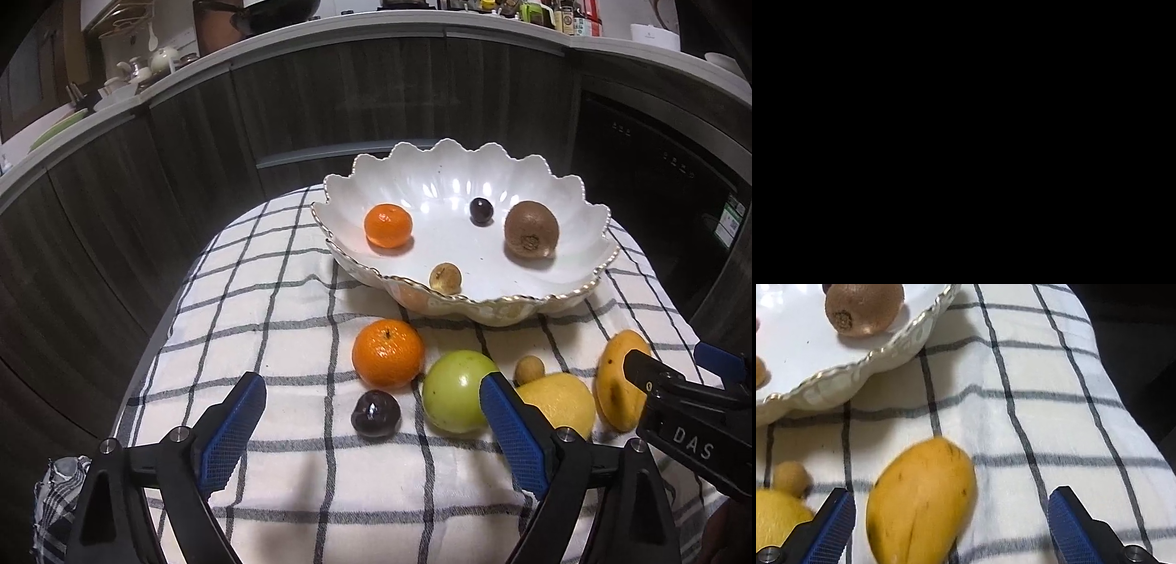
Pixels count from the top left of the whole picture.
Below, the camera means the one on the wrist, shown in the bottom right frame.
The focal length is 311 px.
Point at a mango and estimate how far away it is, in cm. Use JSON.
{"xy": [920, 508], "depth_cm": 13.8}
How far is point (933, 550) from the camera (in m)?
0.135
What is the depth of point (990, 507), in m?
0.170
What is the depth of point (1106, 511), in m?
0.166
